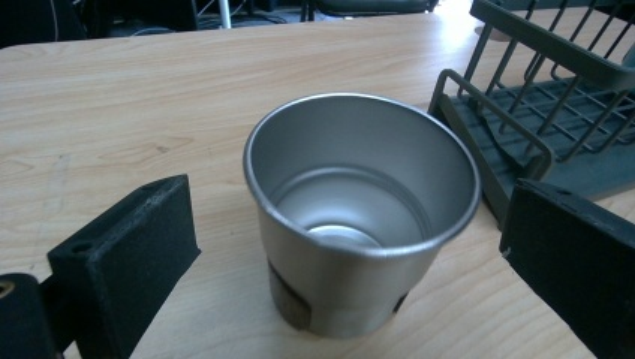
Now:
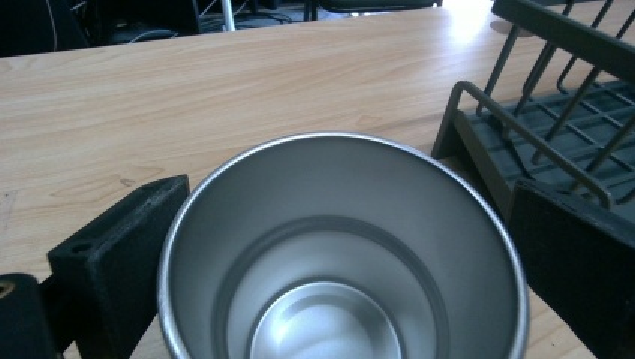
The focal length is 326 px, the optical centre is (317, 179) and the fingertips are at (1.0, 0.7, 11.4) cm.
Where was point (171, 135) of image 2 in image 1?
[197, 112]
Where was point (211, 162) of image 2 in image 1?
[235, 134]
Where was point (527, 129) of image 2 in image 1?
[497, 106]
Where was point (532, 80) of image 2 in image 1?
[501, 68]
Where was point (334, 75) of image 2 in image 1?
[337, 68]
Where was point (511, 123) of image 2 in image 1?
[484, 101]
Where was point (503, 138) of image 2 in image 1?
[478, 115]
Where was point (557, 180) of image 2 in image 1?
[520, 149]
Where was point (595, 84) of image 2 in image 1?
[555, 78]
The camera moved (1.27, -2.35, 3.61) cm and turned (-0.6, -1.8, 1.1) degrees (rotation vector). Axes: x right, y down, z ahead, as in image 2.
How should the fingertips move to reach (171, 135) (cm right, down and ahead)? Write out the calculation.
Match in image 1: (197, 112)
Lens distortion: small
With the camera's turn undone = (197, 112) rotated by (0.6, 1.8, -1.1) degrees = (207, 111)
Parallax in x = 207 − 171 = 36 px
Pixels from centre = 207 − 317 = -110 px
Depth = (focal length × move right − pixels from centre × move ahead) / parallax = (326 × 1.27 − (-110) × 3.61) / 36 = (414.02 − (-397.1)) / 36 = 811.12 / 36 = 22.5 cm
Right of the camera = (x − centre x) × depth / focal length = (171 − 317) × 22.5 / 326 = -10.1 cm
Down from the camera = (y − centre y) × depth / focal length = (135 − 179) × 22.5 / 326 = -3.0 cm
Offset = (right, down, depth) − fingertips = (-10.1, -3.0, 22.5) − (1.0, 0.7, 11.4) = (-11.1, -3.7, 11.1) cm
If I closed now, would that point be between the fingertips? no
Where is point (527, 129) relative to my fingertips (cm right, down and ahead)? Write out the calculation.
Match in image 1: (497, 106)
Lens distortion: small
With the camera's turn undone = (497, 106) rotated by (0.6, 1.8, -1.1) degrees = (510, 97)
Parallax in y = 97 − 129 = -32 px
Pixels from centre = 97 − 179 = -82 px
Depth = (focal length × move down − pixels from centre × move ahead) / parallax = (326 × (-2.35) − (-82) × 3.61) / (-32) = (-766.1 − (-296.02)) / (-32) = -470.08 / (-32) = 14.7 cm
Right of the camera = (x − centre x) × depth / focal length = (527 − 317) × 14.7 / 326 = 9.5 cm
Down from the camera = (y − centre y) × depth / focal length = (129 − 179) × 14.7 / 326 = -2.3 cm
Offset = (right, down, depth) − fingertips = (9.5, -2.3, 14.7) − (1.0, 0.7, 11.4) = (8.5, -3.0, 3.3) cm
If I closed now, would that point be between the fingertips? no
